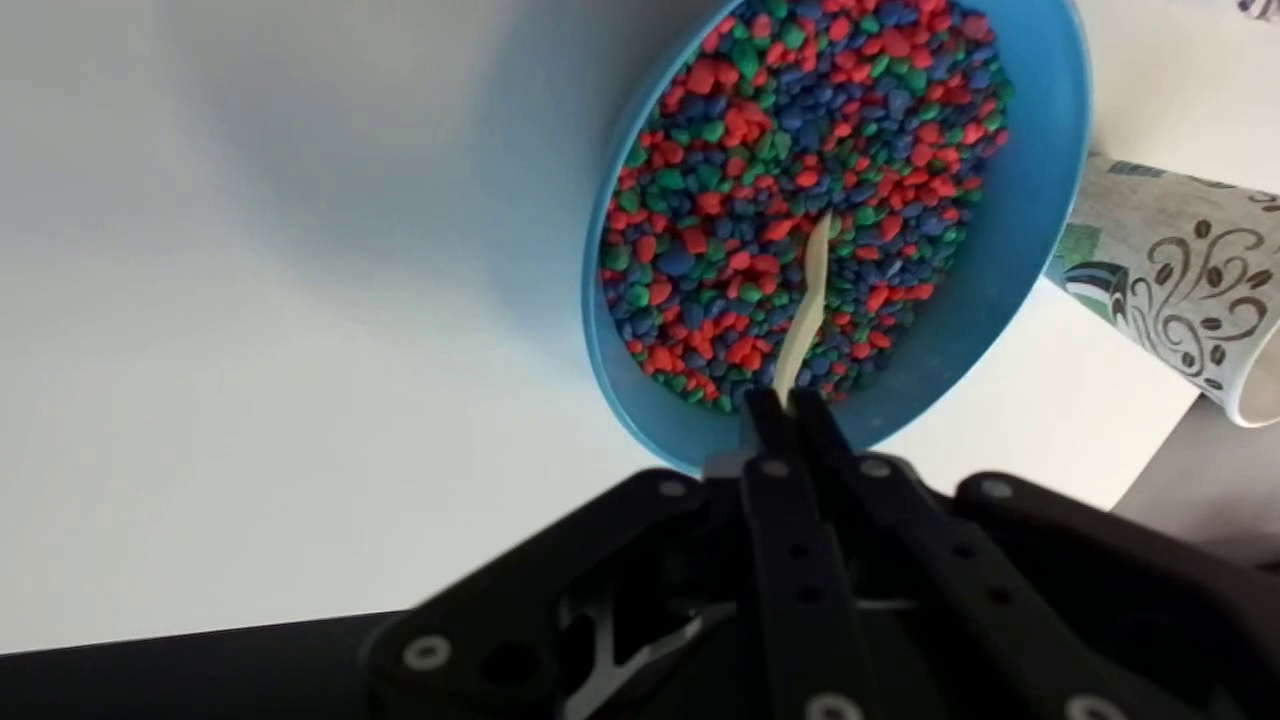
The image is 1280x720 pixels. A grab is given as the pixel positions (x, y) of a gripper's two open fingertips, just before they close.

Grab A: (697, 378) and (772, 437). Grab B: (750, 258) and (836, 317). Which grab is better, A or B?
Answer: B

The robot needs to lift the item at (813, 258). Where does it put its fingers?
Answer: [[777, 249], [833, 300]]

